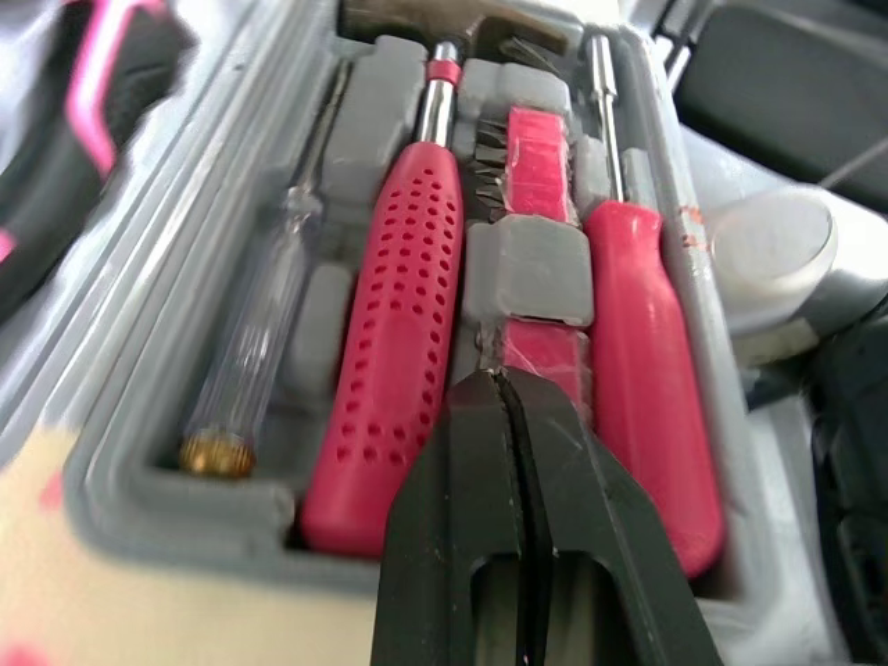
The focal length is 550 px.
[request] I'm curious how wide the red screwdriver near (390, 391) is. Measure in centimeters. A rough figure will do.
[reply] Around 2 cm
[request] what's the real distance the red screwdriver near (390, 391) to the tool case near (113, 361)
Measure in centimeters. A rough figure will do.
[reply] Around 5 cm
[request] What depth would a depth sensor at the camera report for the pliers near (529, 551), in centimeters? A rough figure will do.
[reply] Around 6 cm
